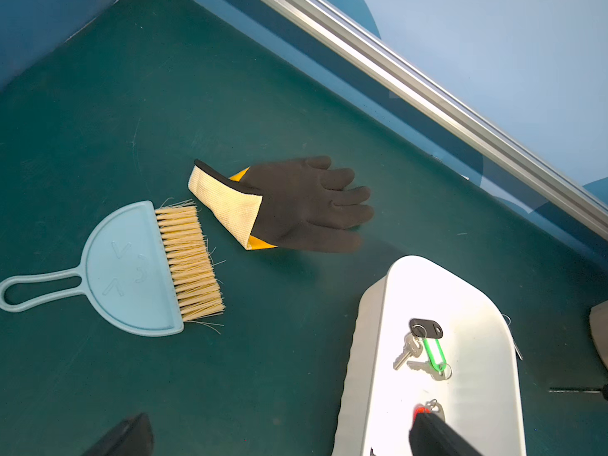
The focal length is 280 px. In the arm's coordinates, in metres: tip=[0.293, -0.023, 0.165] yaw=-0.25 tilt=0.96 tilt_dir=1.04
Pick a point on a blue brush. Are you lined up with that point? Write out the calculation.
Blue brush: pixel (142, 270)
Going straight down, the gripper lands at: (212, 403)
Gap right in the image: about -0.069 m
Gap up in the image: about 0.096 m
Image right, in the arm's axes = (cos(yaw), sin(yaw)) = (cos(-0.25), sin(-0.25)) = (0.969, -0.247)
Image up, in the arm's axes = (-sin(yaw), cos(yaw)) = (0.247, 0.969)
Move = gap right * image right + gap up * image up = -0.069 * (0.969, -0.247) + 0.096 * (0.247, 0.969) = (-0.043, 0.110) m
Target = tip + move = (0.293, -0.023) + (-0.043, 0.110) = (0.250, 0.087) m
Distance to move = sqrt((-0.043)^2 + 0.110^2) = 0.118 m
Lined up (within 0.02 m)? 0.118 >= 0.02, so no
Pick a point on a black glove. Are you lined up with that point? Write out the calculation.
Black glove: pixel (310, 205)
Going straight down, the gripper lands at: (212, 403)
Gap right in the image: about 0.084 m
Gap up in the image: about 0.183 m
Image right, in the arm's axes = (cos(yaw), sin(yaw)) = (cos(-0.25), sin(-0.25)) = (0.969, -0.247)
Image up, in the arm's axes = (-sin(yaw), cos(yaw)) = (0.247, 0.969)
Move = gap right * image right + gap up * image up = 0.084 * (0.969, -0.247) + 0.183 * (0.247, 0.969) = (0.127, 0.157) m
Target = tip + move = (0.293, -0.023) + (0.127, 0.157) = (0.420, 0.134) m
Distance to move = sqrt(0.127^2 + 0.157^2) = 0.202 m
Lined up (within 0.02 m)? 0.202 >= 0.02, so no
